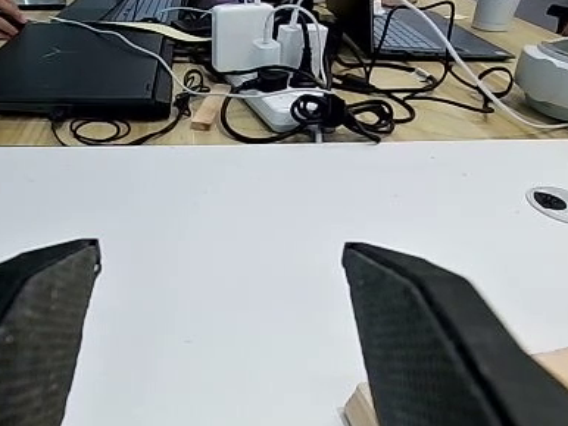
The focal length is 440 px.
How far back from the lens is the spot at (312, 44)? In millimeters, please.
around 562 mm
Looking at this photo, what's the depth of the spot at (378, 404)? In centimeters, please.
around 8.5 cm
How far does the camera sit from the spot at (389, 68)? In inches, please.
around 29.5 in
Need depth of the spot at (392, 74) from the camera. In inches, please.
around 28.5 in
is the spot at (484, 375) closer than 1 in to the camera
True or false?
false
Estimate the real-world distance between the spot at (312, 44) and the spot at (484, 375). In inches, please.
around 21.7 in
